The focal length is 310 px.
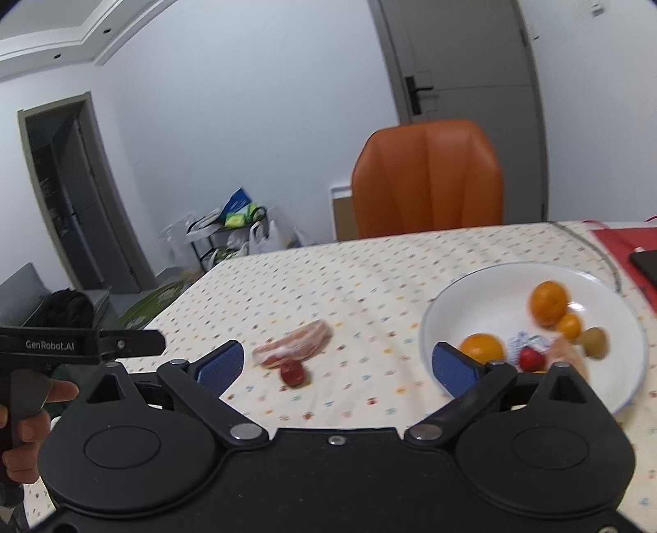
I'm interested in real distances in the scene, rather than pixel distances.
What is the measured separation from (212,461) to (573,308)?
0.321 metres

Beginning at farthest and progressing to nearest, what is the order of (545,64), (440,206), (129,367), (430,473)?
(545,64) → (440,206) → (129,367) → (430,473)

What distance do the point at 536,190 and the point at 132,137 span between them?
316.6cm

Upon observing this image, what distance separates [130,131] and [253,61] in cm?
135.4

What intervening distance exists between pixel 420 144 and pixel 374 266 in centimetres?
64.6

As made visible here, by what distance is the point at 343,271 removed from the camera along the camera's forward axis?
0.459 m

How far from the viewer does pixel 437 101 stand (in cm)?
149.2

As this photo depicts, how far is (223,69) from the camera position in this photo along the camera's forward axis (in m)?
1.656

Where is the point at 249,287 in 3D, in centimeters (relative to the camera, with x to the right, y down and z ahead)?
(-14.4, 2.8, 48.9)

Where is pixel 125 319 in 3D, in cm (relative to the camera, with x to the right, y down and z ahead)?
(-186.9, 43.2, 221.3)

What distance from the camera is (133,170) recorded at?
7.314 feet

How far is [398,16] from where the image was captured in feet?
4.161

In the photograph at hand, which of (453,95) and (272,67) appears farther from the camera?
(272,67)

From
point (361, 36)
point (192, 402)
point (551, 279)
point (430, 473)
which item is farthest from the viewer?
point (361, 36)

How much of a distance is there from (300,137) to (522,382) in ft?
6.469

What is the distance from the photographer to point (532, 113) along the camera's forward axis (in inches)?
53.11

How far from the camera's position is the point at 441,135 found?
0.865 metres

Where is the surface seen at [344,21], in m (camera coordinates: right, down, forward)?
(0.044, -1.470, 1.366)

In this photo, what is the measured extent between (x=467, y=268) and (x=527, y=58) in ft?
5.671

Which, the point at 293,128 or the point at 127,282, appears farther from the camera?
the point at 127,282

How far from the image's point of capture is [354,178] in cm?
94.7

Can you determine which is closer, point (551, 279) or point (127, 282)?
point (551, 279)

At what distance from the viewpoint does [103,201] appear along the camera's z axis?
220.8 cm
